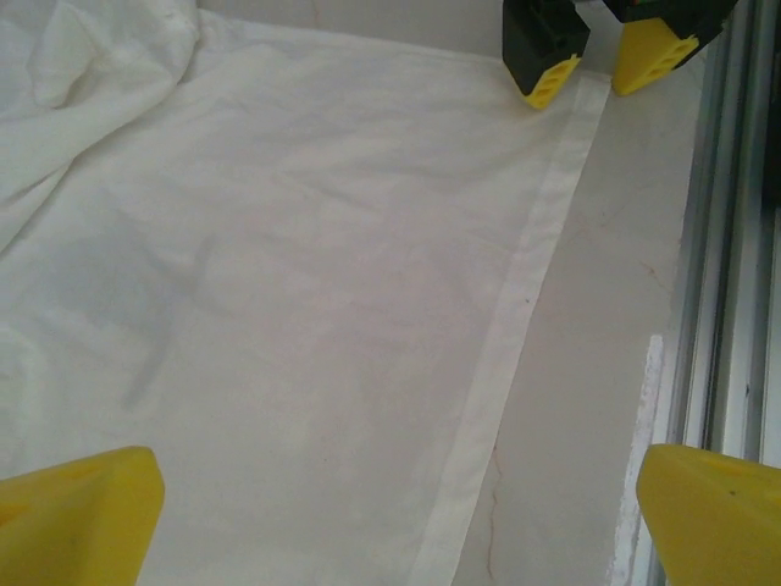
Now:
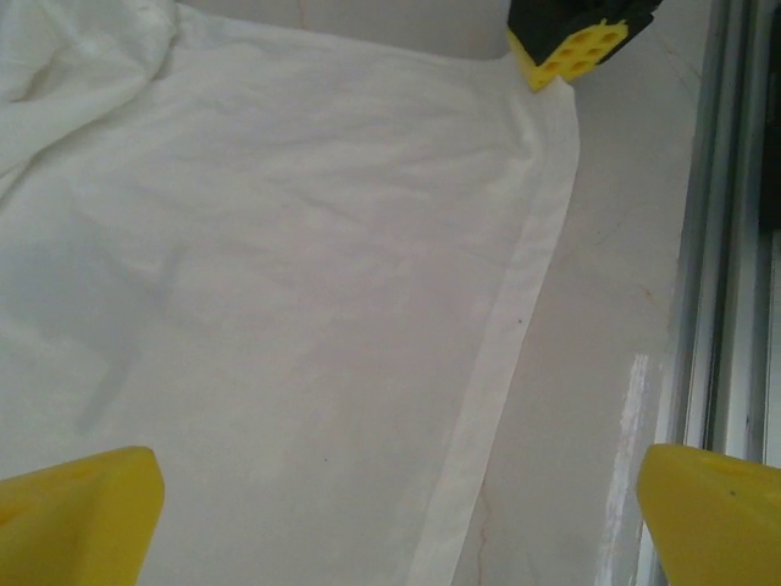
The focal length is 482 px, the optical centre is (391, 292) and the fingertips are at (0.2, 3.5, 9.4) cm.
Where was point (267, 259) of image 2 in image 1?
[290, 248]
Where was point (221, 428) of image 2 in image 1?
[250, 405]
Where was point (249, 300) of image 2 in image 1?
[273, 287]
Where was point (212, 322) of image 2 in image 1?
[240, 308]
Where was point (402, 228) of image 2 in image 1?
[415, 216]
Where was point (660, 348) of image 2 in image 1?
[664, 324]
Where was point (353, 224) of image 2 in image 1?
[369, 212]
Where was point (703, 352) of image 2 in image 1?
[705, 328]
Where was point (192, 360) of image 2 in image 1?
[222, 343]
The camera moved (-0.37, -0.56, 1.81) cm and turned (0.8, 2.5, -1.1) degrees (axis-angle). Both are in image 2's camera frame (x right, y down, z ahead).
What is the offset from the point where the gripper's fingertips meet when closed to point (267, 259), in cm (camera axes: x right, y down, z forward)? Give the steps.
In image 1: (290, 248)
Lens distortion: small
With the camera's turn undone = (290, 248) rotated by (-0.8, -2.5, 1.1) degrees = (269, 252)
Parallax in y = 252 - 259 = -7 px, too small to triangulate
Estimated depth ≈ 28.7 cm
Right of the camera = (x - centre x) × depth / focal length = (267 - 391) × 28.7 / 482 = -7.4 cm
Down from the camera = (y - centre y) × depth / focal length = (259 - 292) × 28.7 / 482 = -2.0 cm
Offset = (right, down, depth) - fingertips = (-7.4, -2.0, 28.7) - (0.2, 3.5, 9.4) = (-7.6, -5.5, 19.3) cm
Is that point where the fingertips would close? no
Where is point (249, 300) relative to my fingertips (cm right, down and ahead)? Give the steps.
In image 1: (273, 287)
Lens distortion: small
With the camera's turn undone = (273, 287) rotated by (-0.8, -2.5, 1.1) degrees = (251, 291)
Parallax in y = 291 - 300 = -9 px, too small to triangulate
Estimated depth ≈ 27.7 cm
Right of the camera = (x - centre x) × depth / focal length = (249 - 391) × 27.7 / 482 = -8.2 cm
Down from the camera = (y - centre y) × depth / focal length = (300 - 292) × 27.7 / 482 = 0.5 cm
Offset = (right, down, depth) - fingertips = (-8.2, 0.5, 27.7) - (0.2, 3.5, 9.4) = (-8.4, -3.0, 18.3) cm
Is that point where the fingertips would close? no
